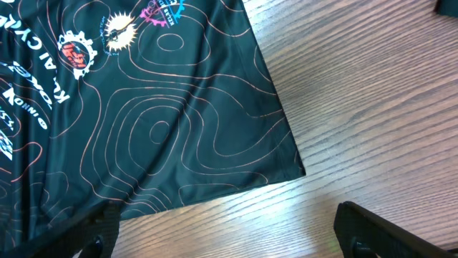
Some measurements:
Input: Sweeping your eyes across from the right edge, would the cog-shaped emblem at pixel (67, 39) be seen before or after the midpoint?
Output: after
Input: Viewed in portrait after an anticlockwise quarter-turn, does the cog-shaped emblem at pixel (67, 39) lie toward the bottom or top?
Output: bottom
Input: Moving the cloth at pixel (145, 127) away from the photo's centre by pulling: which side is the puller on, right or left?
Output: left
